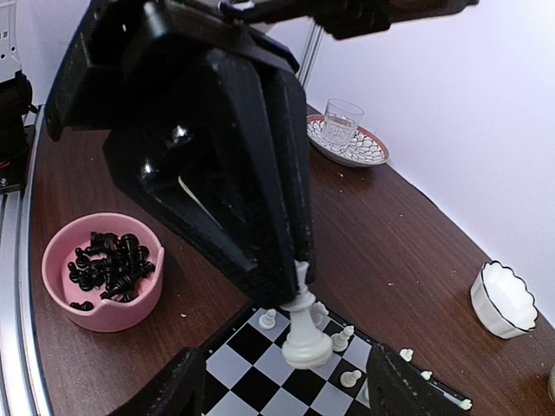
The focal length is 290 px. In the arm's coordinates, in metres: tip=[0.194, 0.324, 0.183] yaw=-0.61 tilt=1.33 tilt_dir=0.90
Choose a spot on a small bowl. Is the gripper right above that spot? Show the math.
Small bowl: at (110, 315)
Spot straight below the gripper: below the image
Error right in the image ≈ -0.117 m
Error up in the image ≈ 0.067 m
Image right, in the arm's axes = (cos(yaw), sin(yaw)) = (cos(-0.61), sin(-0.61)) = (0.820, -0.573)
Image up, in the arm's axes = (-sin(yaw), cos(yaw)) = (0.573, 0.820)
Move = error right · image right + error up · image up = -0.117 · (0.820, -0.573) + 0.067 · (0.573, 0.820) = (-0.058, 0.122) m
New position = tip + move = (0.194, 0.324) + (-0.058, 0.122) = (0.136, 0.446) m
Length of the move = √((-0.058)² + 0.122²) = 0.135 m
Lined up (within 0.02 m)? 0.135 ≥ 0.02, so no
